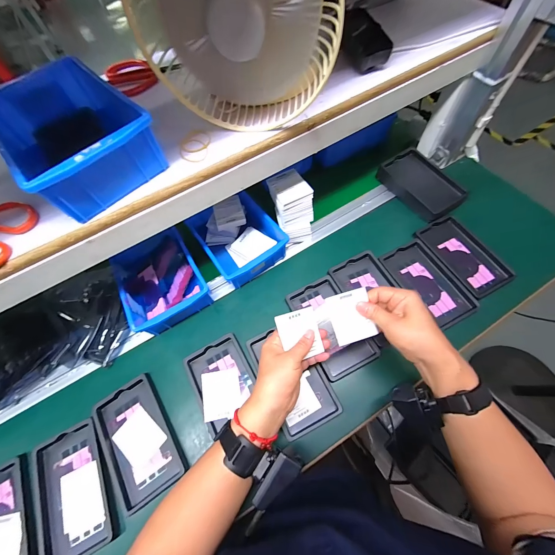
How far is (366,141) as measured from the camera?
0.609 m

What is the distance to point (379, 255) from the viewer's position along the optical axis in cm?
48.7

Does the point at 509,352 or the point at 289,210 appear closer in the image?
the point at 289,210

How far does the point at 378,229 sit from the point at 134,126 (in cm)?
43.6

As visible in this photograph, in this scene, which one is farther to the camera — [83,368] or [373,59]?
[83,368]

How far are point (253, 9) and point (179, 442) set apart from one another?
518 millimetres

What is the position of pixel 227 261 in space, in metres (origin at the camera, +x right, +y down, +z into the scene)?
(-0.099, -0.031, 0.512)

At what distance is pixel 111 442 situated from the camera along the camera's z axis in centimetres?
38.2

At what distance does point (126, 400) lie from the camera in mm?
411

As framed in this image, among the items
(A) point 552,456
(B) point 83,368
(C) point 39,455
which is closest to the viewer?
(C) point 39,455

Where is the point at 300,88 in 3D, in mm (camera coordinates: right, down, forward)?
(28, -229, 309)

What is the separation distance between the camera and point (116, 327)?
453 mm

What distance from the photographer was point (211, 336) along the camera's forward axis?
18.14 inches

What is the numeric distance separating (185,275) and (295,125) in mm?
305

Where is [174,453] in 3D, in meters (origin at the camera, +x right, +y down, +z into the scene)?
(-0.147, 0.252, 0.368)

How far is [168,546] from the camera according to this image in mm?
263

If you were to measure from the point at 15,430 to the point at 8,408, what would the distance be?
38 millimetres

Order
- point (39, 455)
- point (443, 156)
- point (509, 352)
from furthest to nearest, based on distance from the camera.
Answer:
1. point (509, 352)
2. point (443, 156)
3. point (39, 455)

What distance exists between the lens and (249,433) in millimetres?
295

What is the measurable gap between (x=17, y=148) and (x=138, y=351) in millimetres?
333

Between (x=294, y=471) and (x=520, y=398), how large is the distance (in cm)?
115.3

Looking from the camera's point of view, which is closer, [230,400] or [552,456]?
[230,400]

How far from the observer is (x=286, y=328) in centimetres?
35.5
